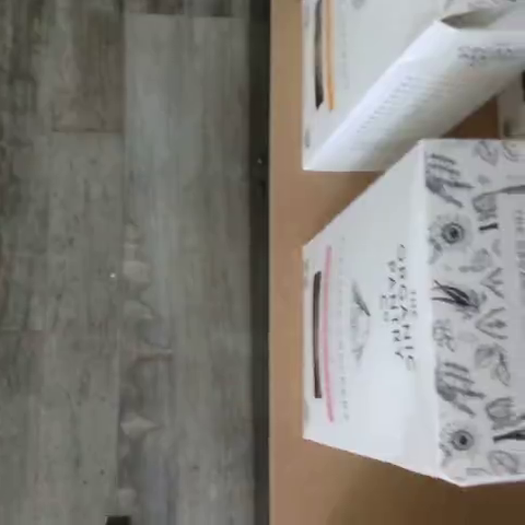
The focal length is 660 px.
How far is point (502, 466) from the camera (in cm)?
21.7
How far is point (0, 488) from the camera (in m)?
0.44
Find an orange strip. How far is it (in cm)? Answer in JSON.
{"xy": [331, 98], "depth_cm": 36.8}
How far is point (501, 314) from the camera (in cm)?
22.7
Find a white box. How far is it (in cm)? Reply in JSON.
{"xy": [413, 276], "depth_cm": 24.1}
